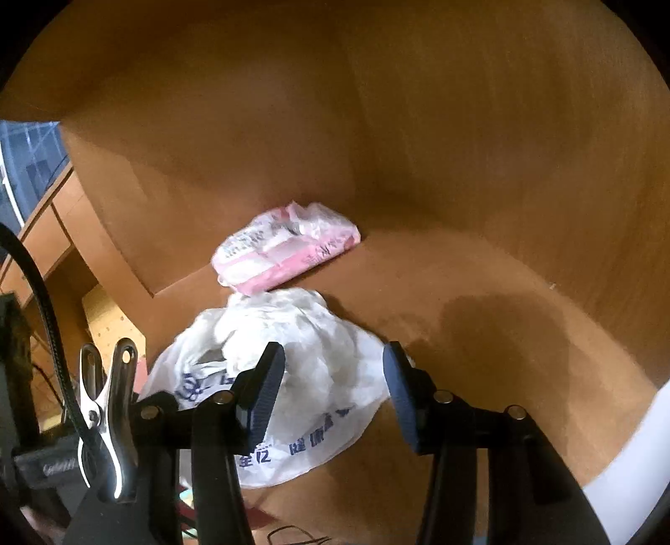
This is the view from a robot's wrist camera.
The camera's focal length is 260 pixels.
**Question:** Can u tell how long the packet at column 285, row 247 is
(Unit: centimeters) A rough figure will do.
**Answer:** 16 centimeters

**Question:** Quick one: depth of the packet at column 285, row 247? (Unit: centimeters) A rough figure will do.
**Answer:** 28 centimeters

